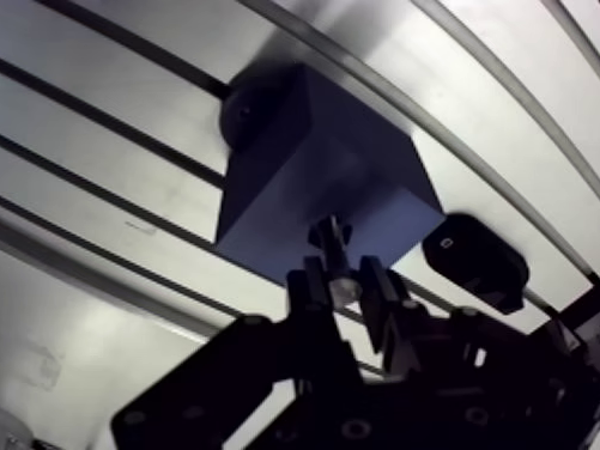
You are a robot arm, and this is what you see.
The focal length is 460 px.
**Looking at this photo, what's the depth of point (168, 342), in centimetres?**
35.2 cm

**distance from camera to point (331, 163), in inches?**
6.9 in

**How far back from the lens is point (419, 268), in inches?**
12.5 in

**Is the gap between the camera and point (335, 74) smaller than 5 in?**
no

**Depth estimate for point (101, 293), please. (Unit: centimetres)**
31.1 cm

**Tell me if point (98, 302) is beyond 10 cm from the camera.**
yes

